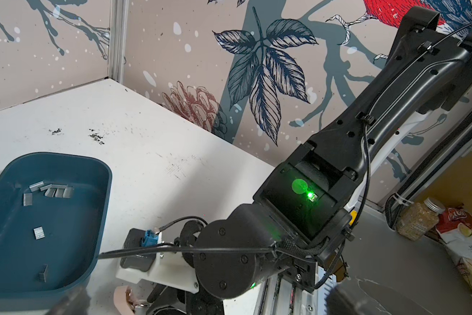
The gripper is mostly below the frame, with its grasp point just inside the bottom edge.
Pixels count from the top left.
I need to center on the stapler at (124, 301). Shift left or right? left
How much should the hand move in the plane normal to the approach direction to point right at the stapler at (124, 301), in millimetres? left by 99 millimetres, down by 196 millimetres
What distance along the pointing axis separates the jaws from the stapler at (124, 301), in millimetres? roughly 136 millimetres
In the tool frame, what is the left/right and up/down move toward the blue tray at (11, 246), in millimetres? left by 292 millimetres, down by 191 millimetres
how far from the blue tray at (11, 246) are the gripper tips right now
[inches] roughly 16.2 inches
